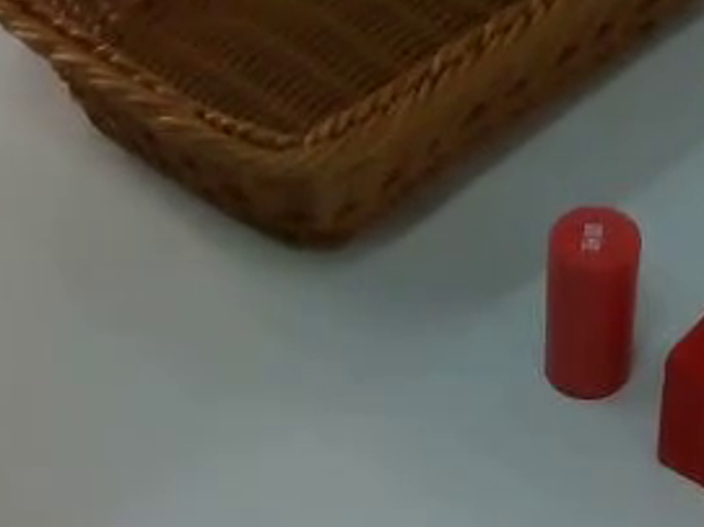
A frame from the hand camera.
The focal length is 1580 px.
Operator: Is the surface at (323, 458) further away from the camera than the surface at (146, 180)? Write 1 for yes and 0 for no.
Robot: 0
Operator: Camera-to-surface at (125, 22) range?
Robot: 0.66 m.
Operator: For this image, is the camera closer to the surface at (637, 247) or not, when compared with the surface at (497, 24)? Write 1 for yes and 0 for no.
Robot: 1
Operator: Report the point-to-point distance between the surface at (146, 180) and the surface at (679, 253).
Robot: 0.20 m.
Operator: At what distance from the camera does the surface at (453, 273) appear?
Robot: 0.56 m.
